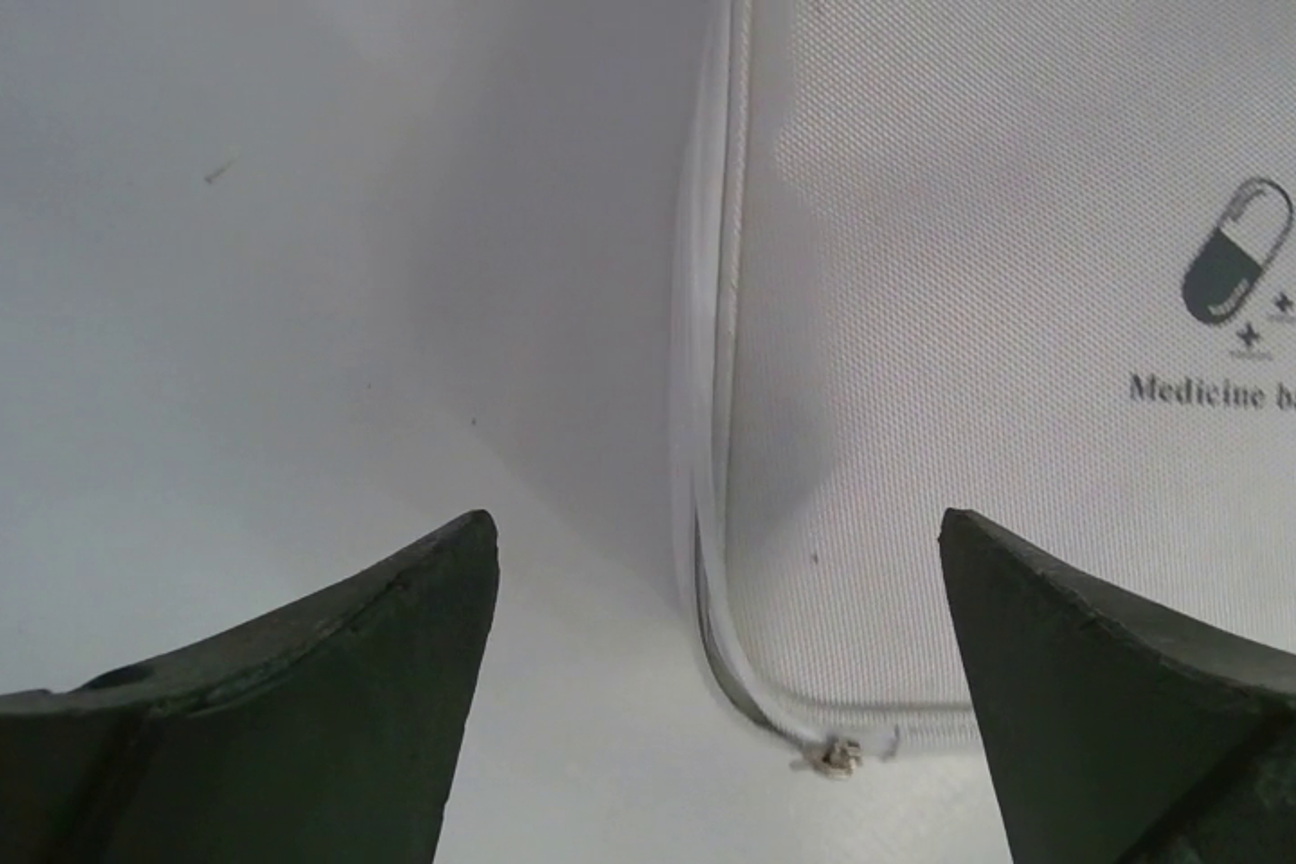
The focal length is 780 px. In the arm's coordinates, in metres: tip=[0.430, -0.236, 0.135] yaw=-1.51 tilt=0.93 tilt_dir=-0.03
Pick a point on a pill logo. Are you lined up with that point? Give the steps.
Pill logo: at (1250, 233)
Where the gripper would land if it went straight down: (707, 520)
Error right in the picture ≈ 0.134 m
Error up in the picture ≈ 0.068 m
Picture right, in the arm's axes = (cos(yaw), sin(yaw)) = (cos(-1.51), sin(-1.51)) = (0.061, -0.998)
Picture up, in the arm's axes = (-sin(yaw), cos(yaw)) = (0.998, 0.061)
Move = error right * picture right + error up * picture up = 0.134 * (0.061, -0.998) + 0.068 * (0.998, 0.061) = (0.076, -0.130) m
New position = tip + move = (0.430, -0.236) + (0.076, -0.130) = (0.506, -0.366) m
Distance to move = sqrt(0.076^2 + (-0.130)^2) = 0.151 m
Lined up (within 0.02 m)? 0.151 >= 0.02, so no
